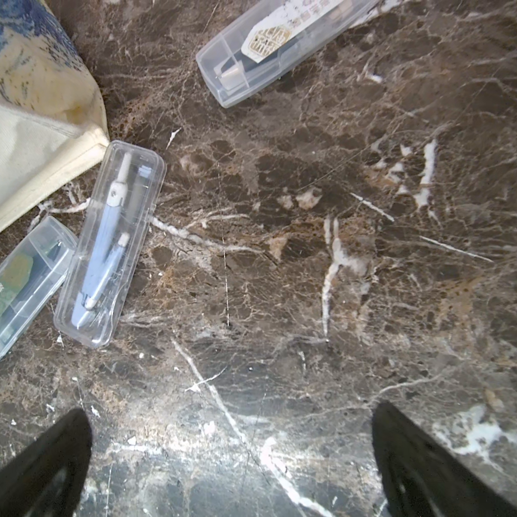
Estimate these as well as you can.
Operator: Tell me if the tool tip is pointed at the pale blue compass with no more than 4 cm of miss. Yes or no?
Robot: no
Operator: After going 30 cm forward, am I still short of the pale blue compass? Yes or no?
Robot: no
